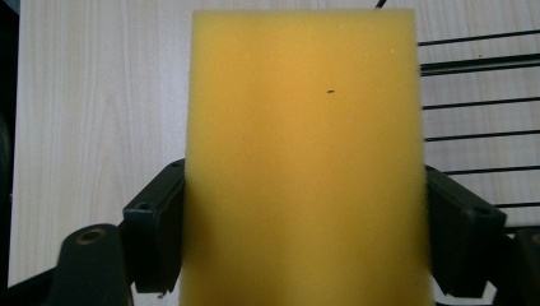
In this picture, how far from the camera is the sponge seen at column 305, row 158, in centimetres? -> 6.8 cm
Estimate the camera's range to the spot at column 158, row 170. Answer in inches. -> 7.3 in
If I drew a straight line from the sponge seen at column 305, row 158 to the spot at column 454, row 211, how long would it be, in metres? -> 0.035 m
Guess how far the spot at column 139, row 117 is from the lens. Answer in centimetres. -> 19.0 cm
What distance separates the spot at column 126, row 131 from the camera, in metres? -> 0.190 m
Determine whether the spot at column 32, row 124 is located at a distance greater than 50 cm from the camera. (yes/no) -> no
